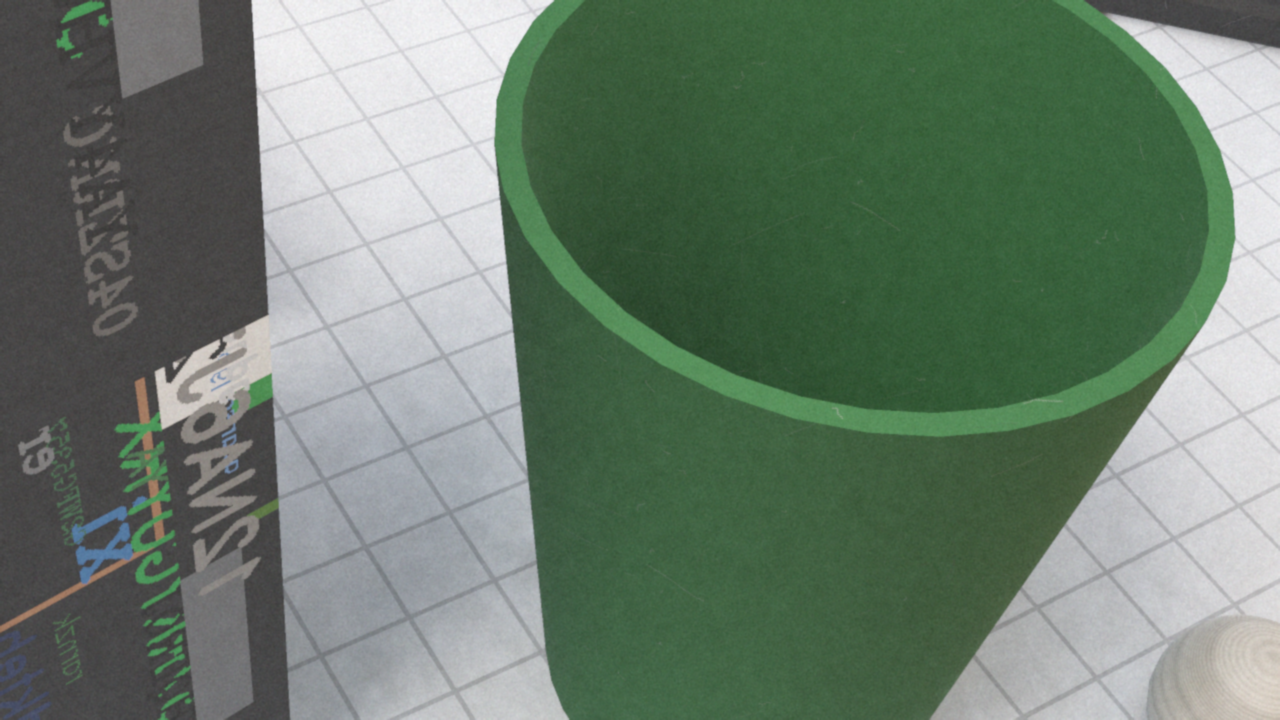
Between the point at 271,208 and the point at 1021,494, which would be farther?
the point at 271,208

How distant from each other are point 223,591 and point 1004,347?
110 millimetres

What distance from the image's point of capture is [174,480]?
0.21 meters

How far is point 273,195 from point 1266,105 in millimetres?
196

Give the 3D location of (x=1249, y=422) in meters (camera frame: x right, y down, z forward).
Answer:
(0.104, 0.011, 0.341)

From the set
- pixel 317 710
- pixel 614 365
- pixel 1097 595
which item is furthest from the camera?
pixel 1097 595

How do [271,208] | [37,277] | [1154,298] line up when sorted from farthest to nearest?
[271,208], [1154,298], [37,277]

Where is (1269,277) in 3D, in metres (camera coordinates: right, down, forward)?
(0.115, -0.015, 0.366)

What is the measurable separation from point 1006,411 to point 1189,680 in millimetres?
96

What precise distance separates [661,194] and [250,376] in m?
0.08

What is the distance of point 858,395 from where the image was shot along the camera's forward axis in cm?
29.7

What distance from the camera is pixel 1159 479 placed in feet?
1.09

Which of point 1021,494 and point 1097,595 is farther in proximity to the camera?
point 1097,595

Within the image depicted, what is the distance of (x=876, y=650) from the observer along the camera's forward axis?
0.782ft

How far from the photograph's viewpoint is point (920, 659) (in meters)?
0.24

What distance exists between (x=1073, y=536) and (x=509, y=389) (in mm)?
95

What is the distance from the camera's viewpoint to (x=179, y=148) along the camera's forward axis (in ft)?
0.59

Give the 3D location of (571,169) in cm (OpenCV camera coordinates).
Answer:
(-0.9, -2.4, 25.0)

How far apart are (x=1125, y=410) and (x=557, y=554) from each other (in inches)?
3.08

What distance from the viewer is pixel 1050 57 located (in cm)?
25.0

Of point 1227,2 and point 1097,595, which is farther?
point 1227,2

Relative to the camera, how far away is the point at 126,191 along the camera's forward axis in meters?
0.18

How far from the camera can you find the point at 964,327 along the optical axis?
27.8 cm
